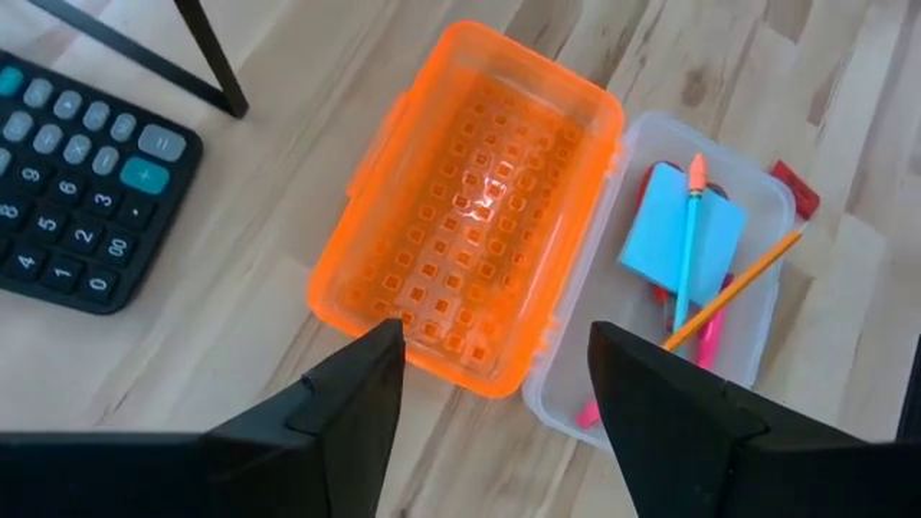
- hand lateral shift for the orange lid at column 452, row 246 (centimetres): 1.8 to the left
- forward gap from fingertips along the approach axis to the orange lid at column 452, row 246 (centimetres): 19.8
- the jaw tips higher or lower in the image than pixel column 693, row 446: higher
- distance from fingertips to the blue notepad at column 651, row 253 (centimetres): 23.2
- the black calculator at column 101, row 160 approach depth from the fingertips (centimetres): 16.8
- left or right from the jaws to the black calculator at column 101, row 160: left
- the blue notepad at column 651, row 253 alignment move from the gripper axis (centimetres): 11.4 to the right; 4.5 down
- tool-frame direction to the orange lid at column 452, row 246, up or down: down
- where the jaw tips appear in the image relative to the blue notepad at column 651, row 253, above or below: below
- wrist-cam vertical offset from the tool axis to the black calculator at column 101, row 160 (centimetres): 2.1 up
